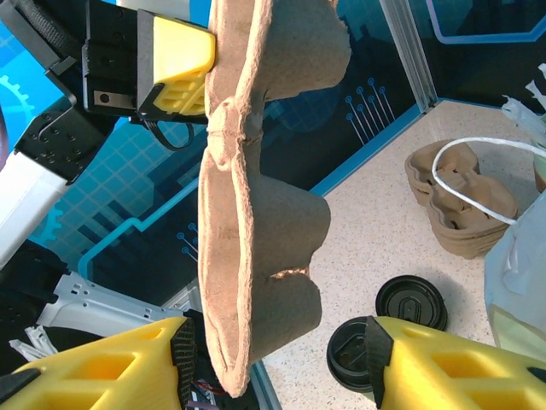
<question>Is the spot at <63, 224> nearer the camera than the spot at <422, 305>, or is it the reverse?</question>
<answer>The spot at <422, 305></answer>
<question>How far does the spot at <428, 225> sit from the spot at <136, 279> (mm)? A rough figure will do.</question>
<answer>677 mm</answer>
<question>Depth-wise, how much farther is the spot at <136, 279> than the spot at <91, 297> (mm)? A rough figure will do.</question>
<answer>364 mm</answer>
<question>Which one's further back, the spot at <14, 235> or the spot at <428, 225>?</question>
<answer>The spot at <428, 225></answer>
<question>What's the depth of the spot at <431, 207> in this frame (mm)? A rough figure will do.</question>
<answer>504 mm</answer>
